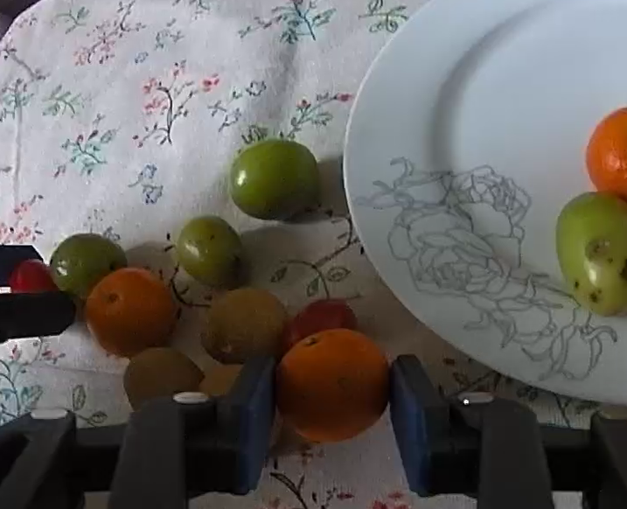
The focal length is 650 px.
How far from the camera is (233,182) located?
23.7 cm

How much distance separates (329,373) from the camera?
0.133 m

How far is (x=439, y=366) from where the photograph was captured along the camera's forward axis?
0.186m

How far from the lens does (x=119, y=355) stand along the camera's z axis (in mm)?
229

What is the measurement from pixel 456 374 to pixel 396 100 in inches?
4.25

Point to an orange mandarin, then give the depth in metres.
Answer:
(331,381), 0.133 metres

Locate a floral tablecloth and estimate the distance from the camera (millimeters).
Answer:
(179, 65), 331 millimeters

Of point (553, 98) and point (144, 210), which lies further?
point (144, 210)

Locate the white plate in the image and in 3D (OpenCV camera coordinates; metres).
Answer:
[477,83], at (0.063, -0.065, 0.237)

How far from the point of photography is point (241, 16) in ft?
1.075

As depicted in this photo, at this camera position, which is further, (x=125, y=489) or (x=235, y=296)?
(x=235, y=296)

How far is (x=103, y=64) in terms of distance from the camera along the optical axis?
36.4cm

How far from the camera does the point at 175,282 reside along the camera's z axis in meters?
0.247

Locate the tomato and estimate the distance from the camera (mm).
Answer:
(30, 277), 248 mm

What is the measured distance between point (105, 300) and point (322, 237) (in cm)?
8.1

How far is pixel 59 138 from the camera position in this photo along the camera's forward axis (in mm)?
338

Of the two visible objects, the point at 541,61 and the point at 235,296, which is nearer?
the point at 235,296

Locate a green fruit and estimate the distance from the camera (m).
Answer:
(602, 253), 0.157 m

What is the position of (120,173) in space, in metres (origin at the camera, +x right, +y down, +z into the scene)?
(-0.092, -0.038, 0.299)

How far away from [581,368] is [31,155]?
30.6cm

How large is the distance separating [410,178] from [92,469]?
156 millimetres

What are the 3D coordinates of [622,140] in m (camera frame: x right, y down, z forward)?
(0.090, -0.032, 0.173)
